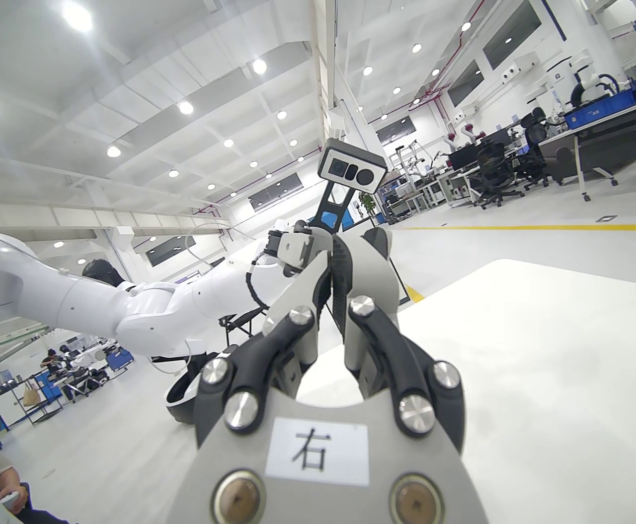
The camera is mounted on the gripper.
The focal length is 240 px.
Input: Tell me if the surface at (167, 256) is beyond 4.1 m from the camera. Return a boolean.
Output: True
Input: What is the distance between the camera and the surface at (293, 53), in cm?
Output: 415.3
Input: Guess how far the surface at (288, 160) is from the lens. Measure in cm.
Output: 725.3
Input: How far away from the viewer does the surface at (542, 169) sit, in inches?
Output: 140.2
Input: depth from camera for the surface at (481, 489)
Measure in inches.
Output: 7.4
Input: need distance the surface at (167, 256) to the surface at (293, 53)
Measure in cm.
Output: 570.8
